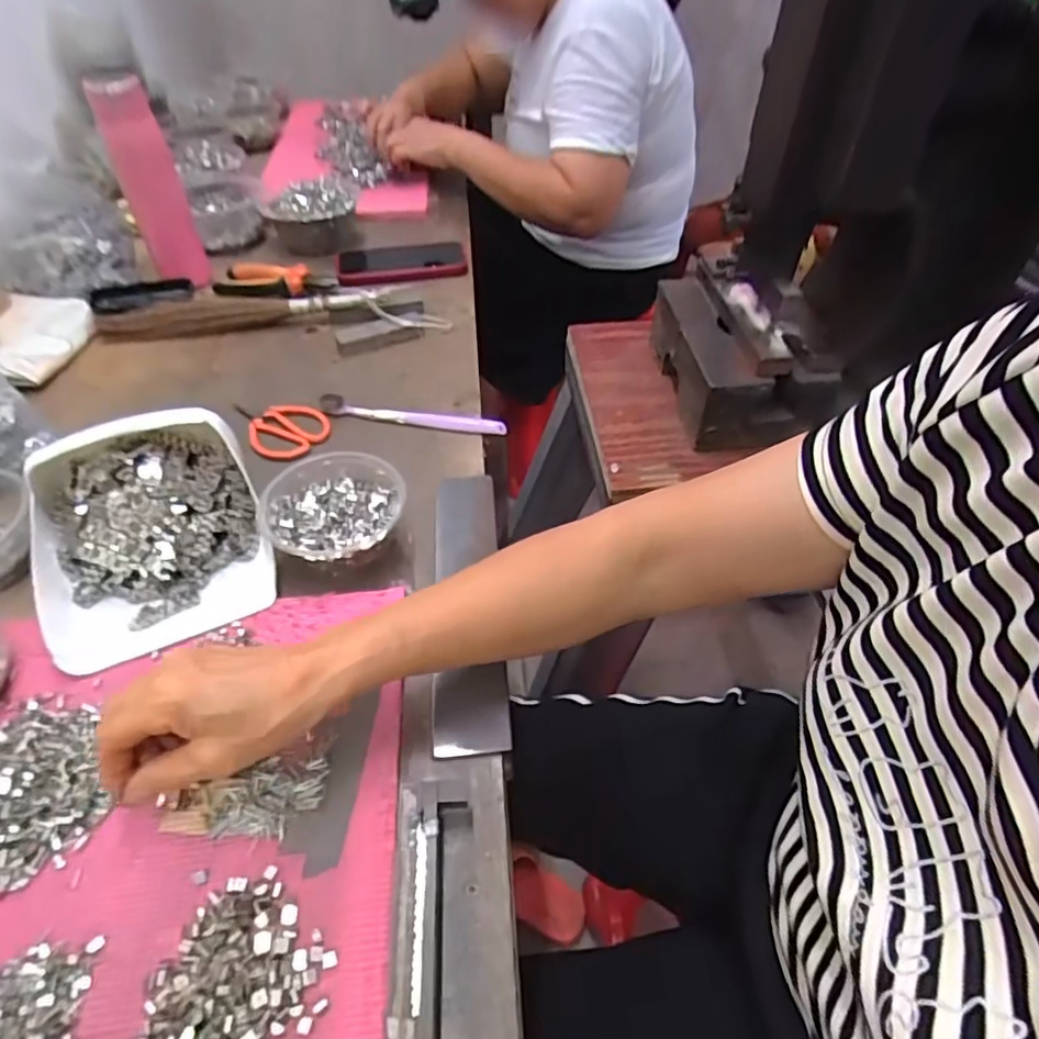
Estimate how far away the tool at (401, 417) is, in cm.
62.6
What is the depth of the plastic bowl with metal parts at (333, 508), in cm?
50.0
